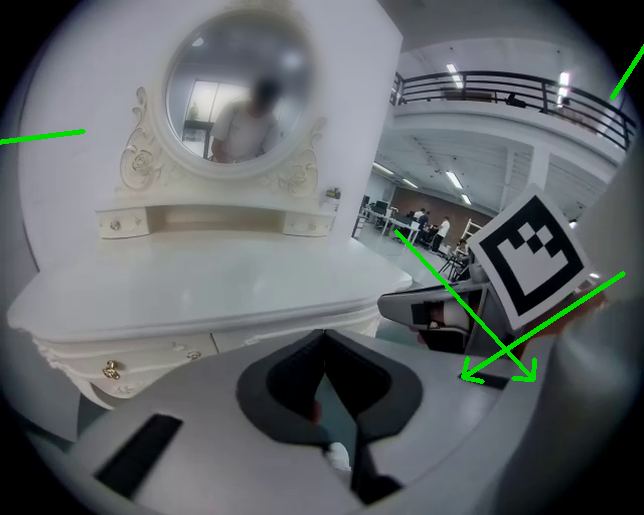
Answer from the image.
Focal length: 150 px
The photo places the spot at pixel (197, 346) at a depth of 18 centimeters.
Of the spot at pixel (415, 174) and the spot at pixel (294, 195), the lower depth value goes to the spot at pixel (294, 195).
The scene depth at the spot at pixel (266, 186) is 47 centimeters.
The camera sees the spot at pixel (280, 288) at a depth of 25 centimeters.
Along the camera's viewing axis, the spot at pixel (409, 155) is 347 centimeters out.
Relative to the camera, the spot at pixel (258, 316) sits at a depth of 19 centimeters.
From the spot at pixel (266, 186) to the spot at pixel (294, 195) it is 11 centimeters.
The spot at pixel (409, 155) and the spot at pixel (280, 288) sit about 504 centimeters from each other.
